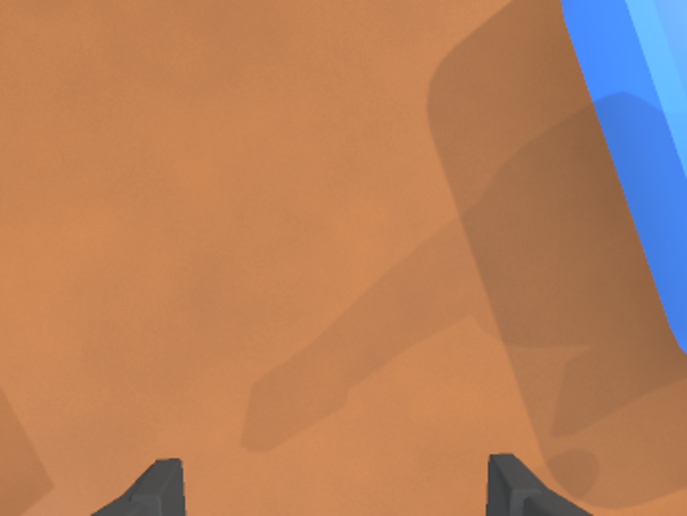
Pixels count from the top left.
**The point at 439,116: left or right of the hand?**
Right

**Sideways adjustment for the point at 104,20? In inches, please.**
Left: 2.6 inches

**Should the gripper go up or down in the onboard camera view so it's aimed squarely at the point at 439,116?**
Up

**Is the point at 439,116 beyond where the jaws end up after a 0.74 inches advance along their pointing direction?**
Yes

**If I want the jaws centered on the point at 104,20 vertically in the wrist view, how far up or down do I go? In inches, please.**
Up: 4.9 inches

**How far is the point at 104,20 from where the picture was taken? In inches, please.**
About 6.7 inches

